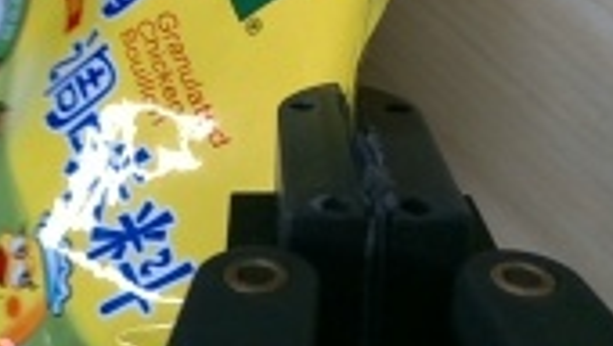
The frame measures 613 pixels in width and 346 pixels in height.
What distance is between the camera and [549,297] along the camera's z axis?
0.070 m

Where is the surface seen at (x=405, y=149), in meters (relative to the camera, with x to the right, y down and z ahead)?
(0.011, -0.003, 0.091)

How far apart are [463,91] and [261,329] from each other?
9.4cm

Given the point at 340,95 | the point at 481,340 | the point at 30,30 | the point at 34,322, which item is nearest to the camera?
the point at 481,340

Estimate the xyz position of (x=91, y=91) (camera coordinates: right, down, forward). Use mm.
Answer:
(-44, -17, 158)

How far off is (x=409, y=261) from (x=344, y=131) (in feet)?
0.075

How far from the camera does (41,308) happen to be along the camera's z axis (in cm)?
15.2

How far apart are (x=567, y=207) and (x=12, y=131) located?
4.52 inches

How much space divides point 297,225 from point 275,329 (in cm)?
1.5

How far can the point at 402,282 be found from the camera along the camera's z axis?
0.078 meters

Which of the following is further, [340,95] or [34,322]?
[34,322]

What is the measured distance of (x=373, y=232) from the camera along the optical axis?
7.8 cm

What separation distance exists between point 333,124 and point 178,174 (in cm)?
5.1

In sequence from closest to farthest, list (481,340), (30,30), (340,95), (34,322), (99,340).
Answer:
(481,340) < (340,95) < (99,340) < (34,322) < (30,30)

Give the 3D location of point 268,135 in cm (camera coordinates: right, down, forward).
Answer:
(-0.6, -0.6, 12.4)

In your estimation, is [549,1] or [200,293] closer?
[200,293]

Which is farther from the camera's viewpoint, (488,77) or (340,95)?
(488,77)

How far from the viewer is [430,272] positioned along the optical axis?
3.05 inches

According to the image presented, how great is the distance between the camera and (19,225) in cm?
16.1

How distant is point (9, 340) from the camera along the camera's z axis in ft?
0.514

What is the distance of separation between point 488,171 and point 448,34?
29 mm

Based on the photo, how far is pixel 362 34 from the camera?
4.79 inches

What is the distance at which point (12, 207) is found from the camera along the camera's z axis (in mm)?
164
